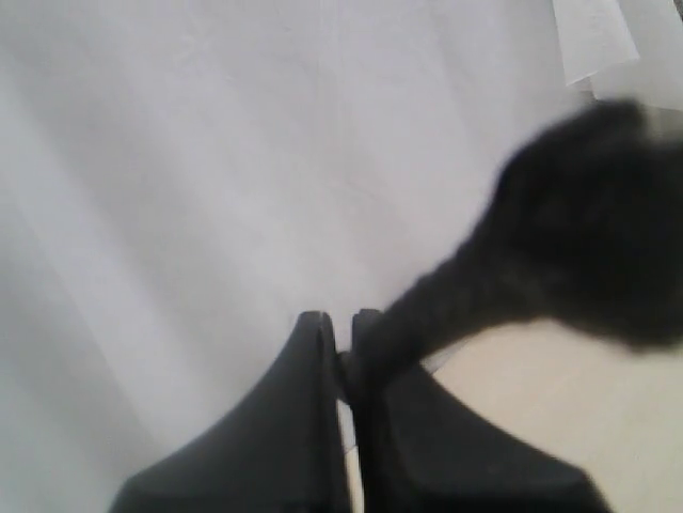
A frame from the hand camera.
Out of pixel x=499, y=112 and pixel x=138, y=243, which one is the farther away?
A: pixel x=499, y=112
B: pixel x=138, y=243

A

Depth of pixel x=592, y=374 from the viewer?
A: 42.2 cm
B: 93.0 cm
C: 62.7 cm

C

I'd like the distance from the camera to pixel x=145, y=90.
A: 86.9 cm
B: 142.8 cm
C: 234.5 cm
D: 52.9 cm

D

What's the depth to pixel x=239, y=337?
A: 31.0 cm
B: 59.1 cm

B

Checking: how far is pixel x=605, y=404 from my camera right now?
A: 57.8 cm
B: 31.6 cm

A

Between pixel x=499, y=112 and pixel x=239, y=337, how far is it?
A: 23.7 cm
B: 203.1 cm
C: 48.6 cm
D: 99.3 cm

C

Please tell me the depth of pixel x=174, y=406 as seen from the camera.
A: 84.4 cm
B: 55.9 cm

B

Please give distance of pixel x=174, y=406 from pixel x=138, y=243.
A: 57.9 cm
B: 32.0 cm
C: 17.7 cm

C

